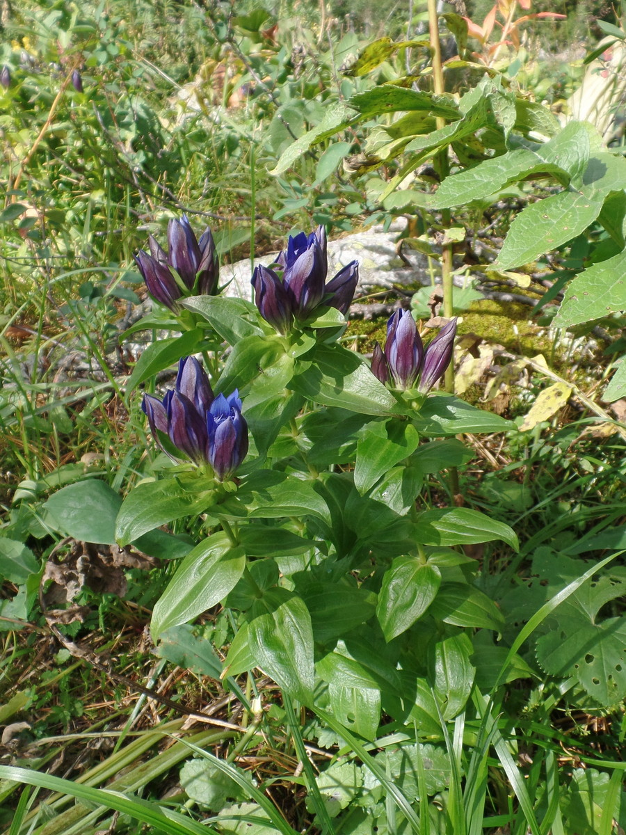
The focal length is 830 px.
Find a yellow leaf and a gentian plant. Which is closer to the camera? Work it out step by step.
Yellow leaf: pixel (546, 405), depth: about 84.7 cm
Gentian plant: pixel (317, 497), depth: about 53.2 cm
Depths: 53.2 < 84.7
Closer to the camera: gentian plant
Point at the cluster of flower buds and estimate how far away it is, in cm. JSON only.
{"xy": [199, 421], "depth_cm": 52.8}
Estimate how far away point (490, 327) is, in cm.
102.9
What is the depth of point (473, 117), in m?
0.550
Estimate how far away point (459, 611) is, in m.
0.597
